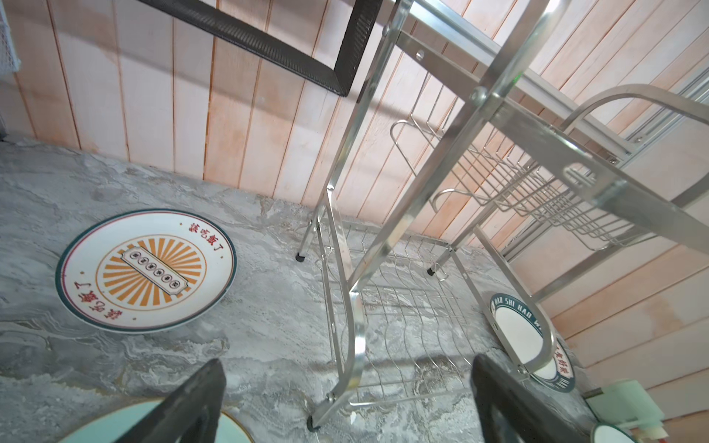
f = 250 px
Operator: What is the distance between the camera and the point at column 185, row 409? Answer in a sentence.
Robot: The point at column 185, row 409 lies at roughly 72 mm from the camera.
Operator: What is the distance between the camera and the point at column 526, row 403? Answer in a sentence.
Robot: The point at column 526, row 403 lies at roughly 68 mm from the camera.
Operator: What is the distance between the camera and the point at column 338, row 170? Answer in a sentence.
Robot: The point at column 338, row 170 lies at roughly 330 mm from the camera.
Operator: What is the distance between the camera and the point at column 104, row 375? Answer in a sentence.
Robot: The point at column 104, row 375 lies at roughly 241 mm from the camera.
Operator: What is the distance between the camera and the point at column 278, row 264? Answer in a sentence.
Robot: The point at column 278, row 264 lies at roughly 413 mm from the camera.
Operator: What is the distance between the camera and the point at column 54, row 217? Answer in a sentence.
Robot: The point at column 54, row 217 lies at roughly 318 mm from the camera.
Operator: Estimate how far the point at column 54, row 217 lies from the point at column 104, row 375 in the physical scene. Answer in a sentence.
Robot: Between the point at column 104, row 375 and the point at column 54, row 217, the distance is 217 mm.
